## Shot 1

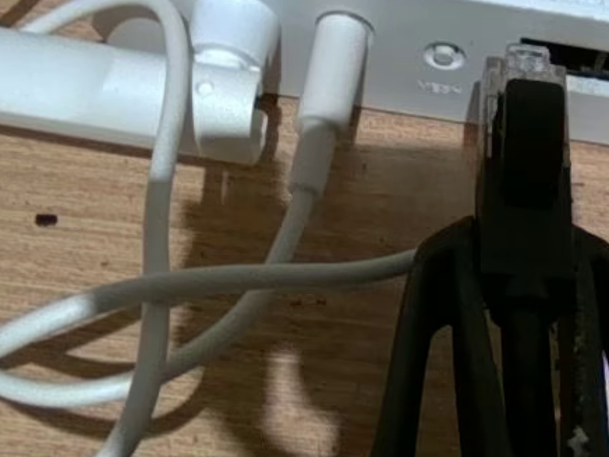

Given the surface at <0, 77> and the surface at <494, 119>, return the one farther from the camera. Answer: The surface at <0, 77> is more distant.
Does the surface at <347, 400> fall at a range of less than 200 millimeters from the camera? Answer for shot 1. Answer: Yes
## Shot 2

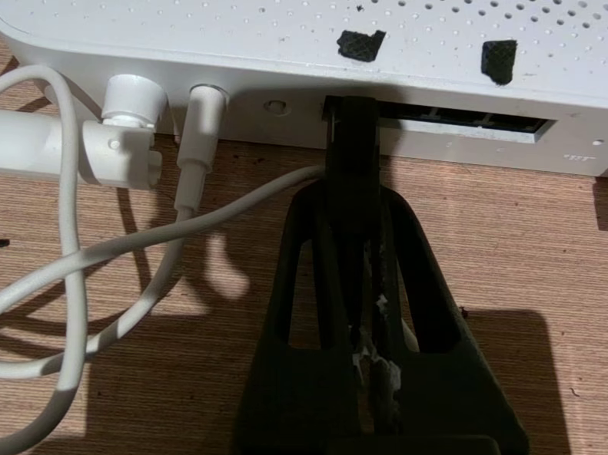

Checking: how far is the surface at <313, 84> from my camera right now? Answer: 107 millimeters.
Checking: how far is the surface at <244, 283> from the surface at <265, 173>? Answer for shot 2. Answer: Estimated: 31 millimeters.
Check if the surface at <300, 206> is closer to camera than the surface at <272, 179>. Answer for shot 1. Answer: Yes
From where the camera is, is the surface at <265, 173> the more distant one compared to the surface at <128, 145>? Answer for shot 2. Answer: Yes
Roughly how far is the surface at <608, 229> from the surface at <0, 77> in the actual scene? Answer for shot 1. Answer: Roughly 97 millimeters in a straight line.
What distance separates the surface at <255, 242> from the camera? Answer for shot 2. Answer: Roughly 126 millimeters.
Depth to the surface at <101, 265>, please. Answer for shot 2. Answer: It's 123 millimeters away.
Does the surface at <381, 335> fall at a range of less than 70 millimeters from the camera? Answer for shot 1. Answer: No
